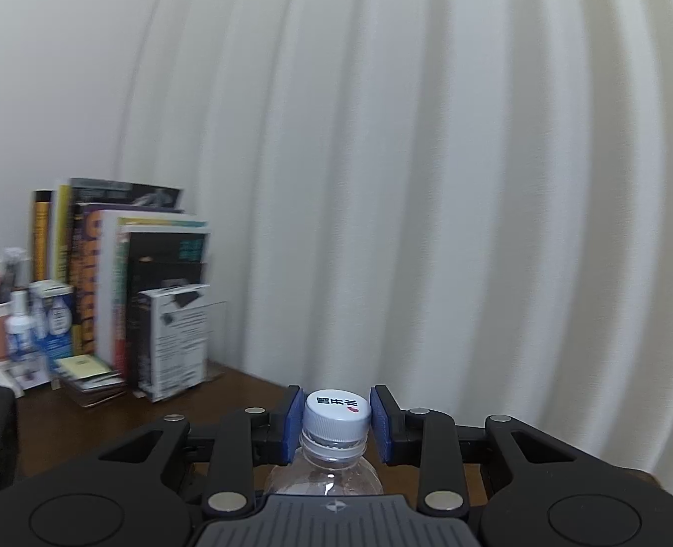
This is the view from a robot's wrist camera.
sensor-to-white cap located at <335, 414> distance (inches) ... 5
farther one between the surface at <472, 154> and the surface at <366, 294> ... surface at <366, 294>
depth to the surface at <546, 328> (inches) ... 18
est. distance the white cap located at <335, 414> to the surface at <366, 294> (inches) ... 17
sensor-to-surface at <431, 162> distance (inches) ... 19
